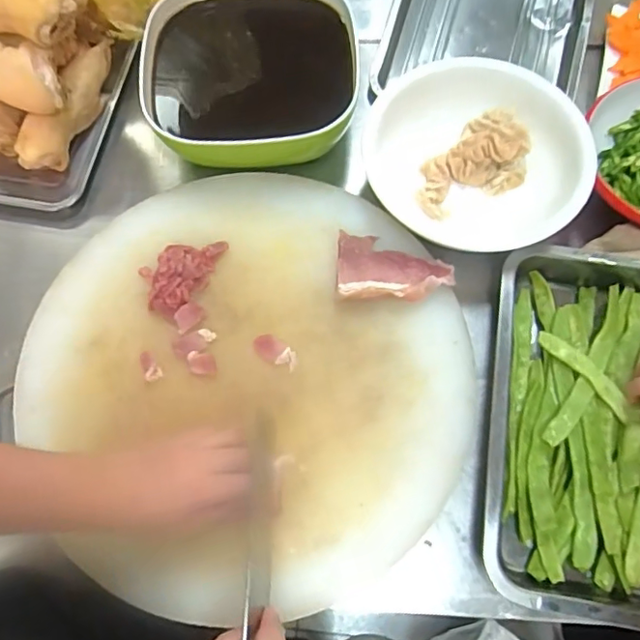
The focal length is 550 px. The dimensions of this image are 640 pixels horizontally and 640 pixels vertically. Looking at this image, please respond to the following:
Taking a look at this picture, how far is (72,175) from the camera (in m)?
0.714

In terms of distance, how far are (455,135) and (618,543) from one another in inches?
18.67

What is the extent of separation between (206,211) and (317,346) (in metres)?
0.211

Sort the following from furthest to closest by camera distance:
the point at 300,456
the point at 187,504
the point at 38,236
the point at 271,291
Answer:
the point at 38,236 → the point at 271,291 → the point at 300,456 → the point at 187,504

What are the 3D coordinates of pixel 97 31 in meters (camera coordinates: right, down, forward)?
(-0.301, -0.390, 0.749)

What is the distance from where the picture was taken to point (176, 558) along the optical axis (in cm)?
49.8

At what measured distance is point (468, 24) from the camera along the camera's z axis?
2.511 ft

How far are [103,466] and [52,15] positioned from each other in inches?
19.38

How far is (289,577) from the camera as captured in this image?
1.628ft

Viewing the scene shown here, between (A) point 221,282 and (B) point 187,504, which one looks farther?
(A) point 221,282

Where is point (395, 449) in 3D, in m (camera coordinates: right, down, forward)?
(0.075, 0.127, 0.544)

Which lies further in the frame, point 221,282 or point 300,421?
point 221,282

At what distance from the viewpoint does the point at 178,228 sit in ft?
2.080

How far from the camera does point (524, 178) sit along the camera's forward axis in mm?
672

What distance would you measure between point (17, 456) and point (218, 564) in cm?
19.8

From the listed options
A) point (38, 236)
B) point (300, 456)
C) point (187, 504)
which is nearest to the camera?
point (187, 504)

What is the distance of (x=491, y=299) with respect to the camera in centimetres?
62.6

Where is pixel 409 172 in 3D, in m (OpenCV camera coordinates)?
(0.110, -0.181, 0.681)

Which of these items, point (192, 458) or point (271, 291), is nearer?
point (192, 458)

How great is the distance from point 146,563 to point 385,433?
0.818ft

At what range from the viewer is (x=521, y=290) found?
0.615 meters

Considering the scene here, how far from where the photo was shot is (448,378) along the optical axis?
565 mm

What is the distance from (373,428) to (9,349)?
42.3cm
